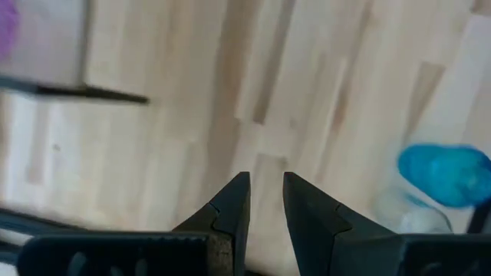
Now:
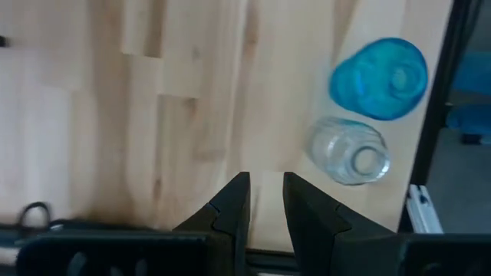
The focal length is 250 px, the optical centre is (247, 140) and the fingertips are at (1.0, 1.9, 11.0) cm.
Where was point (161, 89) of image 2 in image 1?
[260, 149]
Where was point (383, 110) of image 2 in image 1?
[451, 200]
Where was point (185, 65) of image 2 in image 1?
[282, 131]
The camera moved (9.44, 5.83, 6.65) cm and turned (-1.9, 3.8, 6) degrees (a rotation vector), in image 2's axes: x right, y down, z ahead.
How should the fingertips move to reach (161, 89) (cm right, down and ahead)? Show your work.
In image 1: (260, 149)
Lens distortion: small
With the camera's turn undone = (260, 149) rotated by (1.9, -3.8, -6) degrees = (244, 140)
Disparity in x = 244 − 161 = 83 px
Pixels from centre = 244 − 247 = -3 px
Depth = (focal length × move right − pixels from centre × move ahead) / disparity = (250 × 9.44 − (-3) × 6.65) / 83 = (2360 − (-19.95)) / 83 = 2379.95 / 83 = 28.7 cm
Right of the camera = (x − centre x) × depth / focal length = (161 − 247) × 28.7 / 250 = -9.9 cm
Down from the camera = (y − centre y) × depth / focal length = (89 − 140) × 28.7 / 250 = -5.9 cm
Offset = (right, down, depth) − fingertips = (-9.9, -5.9, 28.7) − (1.0, 1.9, 11.0) = (-10.9, -7.8, 17.7) cm
Would closing now pinch that exact spot? no
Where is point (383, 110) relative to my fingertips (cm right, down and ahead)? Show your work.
In image 1: (451, 200)
Lens distortion: small
With the camera's turn undone = (451, 200) rotated by (1.9, -3.8, -6) degrees = (428, 169)
Disparity in y = 169 − 110 = 59 px
Pixels from centre = 169 − 140 = 29 px
Depth = (focal length × move down − pixels from centre × move ahead) / disparity = (250 × 5.83 − 29 × 6.65) / 59 = (1457.5 − 192.85) / 59 = 1264.65 / 59 = 21.4 cm
Right of the camera ≈ 11.8 cm
Down from the camera ≈ -2.6 cm
Offset = (right, down, depth) − fingertips = (11.8, -2.6, 21.4) − (1.0, 1.9, 11.0) = (10.8, -4.5, 10.4) cm
Would closing now pinch that exact spot? no
